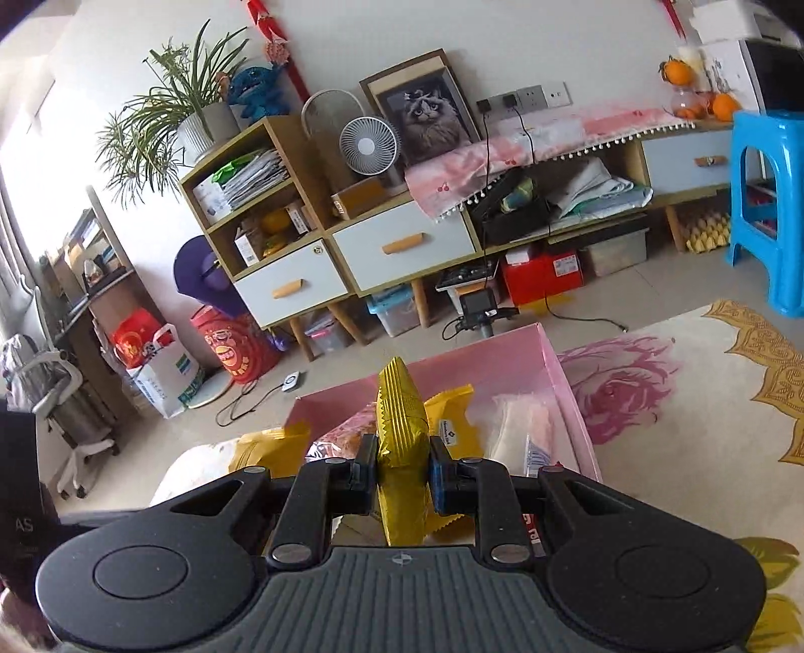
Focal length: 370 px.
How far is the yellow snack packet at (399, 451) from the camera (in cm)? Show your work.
Real size ≈ 1.6 cm
Endpoints: (378, 452), (428, 451)
Apparent size = √((428 - 378)² + (452 - 451)²) = 50 px
Depth = focal length · real size / apparent size = 370 · 1.6 / 50 = 11.8 cm
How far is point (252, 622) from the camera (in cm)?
3.8
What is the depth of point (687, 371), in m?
0.242
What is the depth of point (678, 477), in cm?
18.2
